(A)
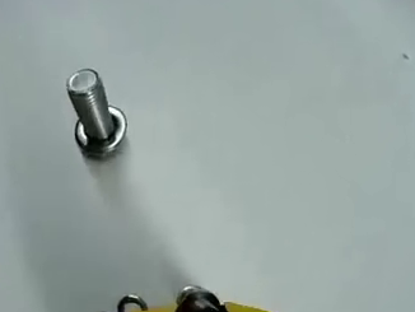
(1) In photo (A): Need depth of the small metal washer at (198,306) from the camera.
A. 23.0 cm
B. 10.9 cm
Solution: B. 10.9 cm
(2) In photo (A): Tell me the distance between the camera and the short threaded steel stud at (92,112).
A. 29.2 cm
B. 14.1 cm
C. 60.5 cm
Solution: B. 14.1 cm
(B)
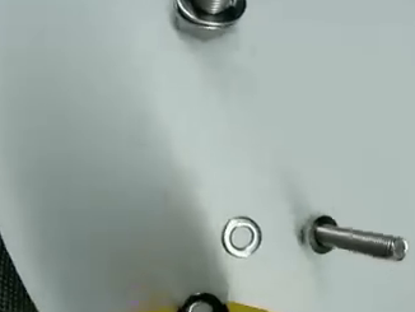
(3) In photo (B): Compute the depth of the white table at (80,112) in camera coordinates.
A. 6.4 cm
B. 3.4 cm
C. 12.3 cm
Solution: C. 12.3 cm
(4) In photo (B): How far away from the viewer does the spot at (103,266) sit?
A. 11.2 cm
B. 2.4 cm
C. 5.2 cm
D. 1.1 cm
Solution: A. 11.2 cm
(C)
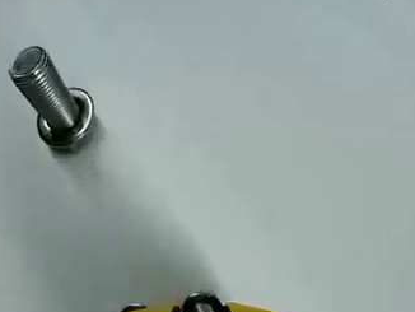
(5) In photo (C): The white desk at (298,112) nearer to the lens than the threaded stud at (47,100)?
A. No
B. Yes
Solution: A. No
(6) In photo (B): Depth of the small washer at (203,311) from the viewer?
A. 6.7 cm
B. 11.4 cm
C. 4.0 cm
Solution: B. 11.4 cm
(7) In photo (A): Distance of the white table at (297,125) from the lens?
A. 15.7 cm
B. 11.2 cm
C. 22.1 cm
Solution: C. 22.1 cm
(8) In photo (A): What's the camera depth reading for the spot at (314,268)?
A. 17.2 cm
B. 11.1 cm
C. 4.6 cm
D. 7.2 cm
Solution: A. 17.2 cm
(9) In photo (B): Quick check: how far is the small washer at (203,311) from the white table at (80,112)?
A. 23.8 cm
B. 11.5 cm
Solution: B. 11.5 cm
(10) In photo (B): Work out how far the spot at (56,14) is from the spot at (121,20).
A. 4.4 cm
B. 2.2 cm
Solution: A. 4.4 cm
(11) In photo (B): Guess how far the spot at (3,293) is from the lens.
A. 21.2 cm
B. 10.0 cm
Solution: B. 10.0 cm
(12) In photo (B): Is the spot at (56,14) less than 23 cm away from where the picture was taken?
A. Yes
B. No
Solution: A. Yes
